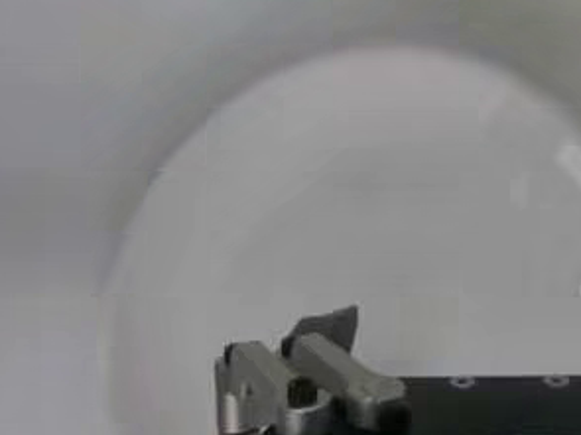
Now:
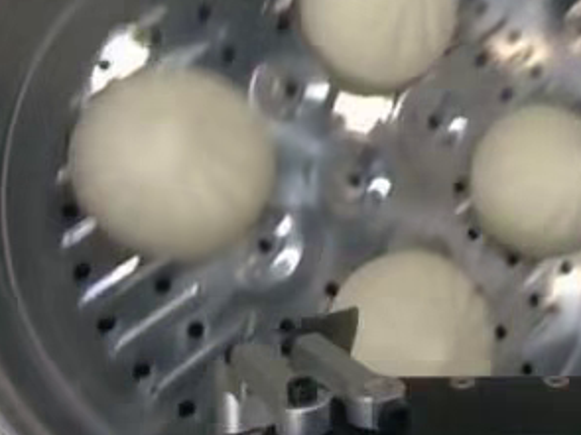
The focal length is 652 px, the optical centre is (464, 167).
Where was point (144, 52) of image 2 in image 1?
out of view
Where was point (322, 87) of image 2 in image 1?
out of view
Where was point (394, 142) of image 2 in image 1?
out of view
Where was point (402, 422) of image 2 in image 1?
on the gripper
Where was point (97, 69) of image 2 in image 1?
out of view
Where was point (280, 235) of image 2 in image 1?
out of view
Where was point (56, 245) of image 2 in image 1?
out of view
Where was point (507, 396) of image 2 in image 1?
on the gripper
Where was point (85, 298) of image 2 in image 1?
out of view
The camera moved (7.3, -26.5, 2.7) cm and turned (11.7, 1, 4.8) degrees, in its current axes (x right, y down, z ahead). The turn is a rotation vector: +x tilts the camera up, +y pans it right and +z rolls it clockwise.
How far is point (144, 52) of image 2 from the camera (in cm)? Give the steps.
Same point in image 1: out of view, so can't triangulate
Estimated depth ≈ 28.4 cm
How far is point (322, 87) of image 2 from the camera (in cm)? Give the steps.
Same point in image 1: out of view, so can't triangulate
Estimated depth ≈ 30.8 cm
